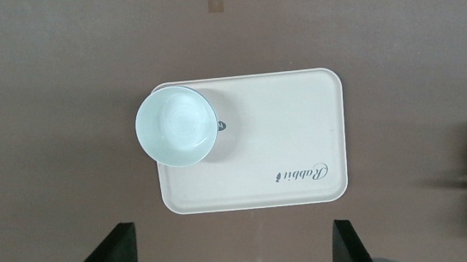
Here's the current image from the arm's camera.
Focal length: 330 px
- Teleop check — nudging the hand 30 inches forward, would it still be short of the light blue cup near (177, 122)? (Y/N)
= N
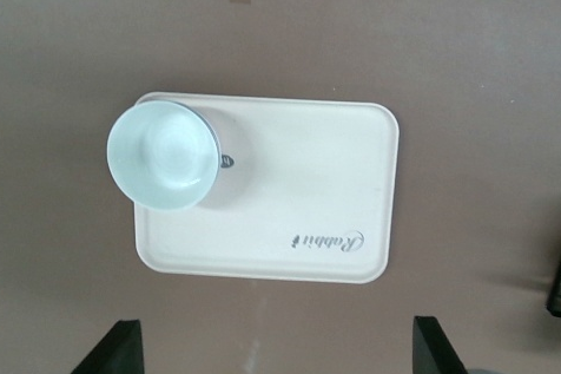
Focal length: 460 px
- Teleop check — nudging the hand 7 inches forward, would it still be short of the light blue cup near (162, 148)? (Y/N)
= Y
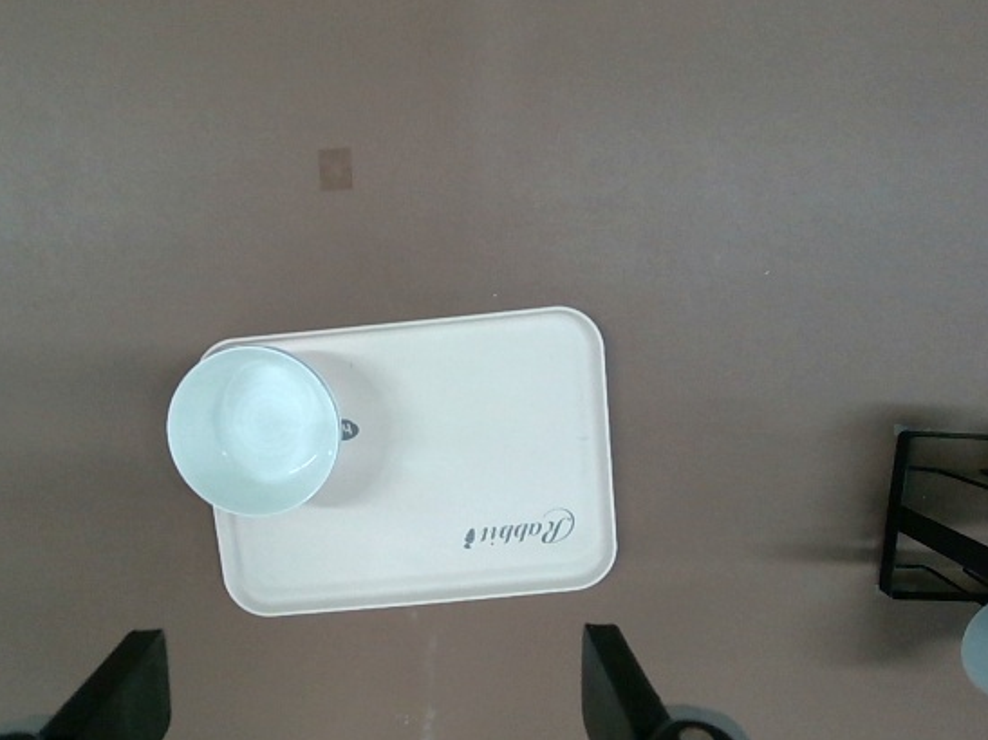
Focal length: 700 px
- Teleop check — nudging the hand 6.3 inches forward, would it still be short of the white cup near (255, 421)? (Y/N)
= Y
